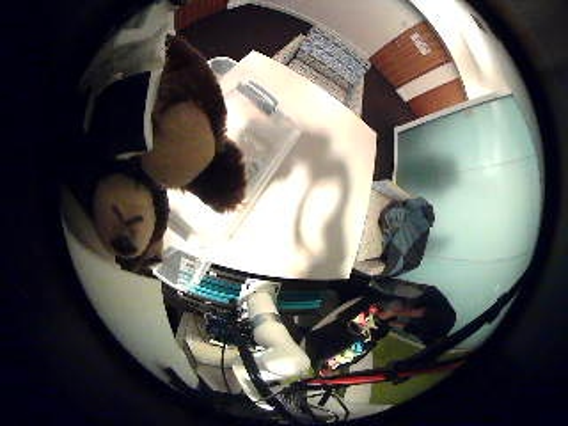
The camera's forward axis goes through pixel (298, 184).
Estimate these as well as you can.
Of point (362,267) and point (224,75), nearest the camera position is point (224,75).
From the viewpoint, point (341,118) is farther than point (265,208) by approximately 20 centimeters.
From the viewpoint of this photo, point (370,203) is 110 centimeters away.
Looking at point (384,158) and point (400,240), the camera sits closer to point (400,240).
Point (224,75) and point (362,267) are 137 centimeters apart.
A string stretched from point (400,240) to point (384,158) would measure 154 centimeters.
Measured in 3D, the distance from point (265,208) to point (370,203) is 101 centimeters.
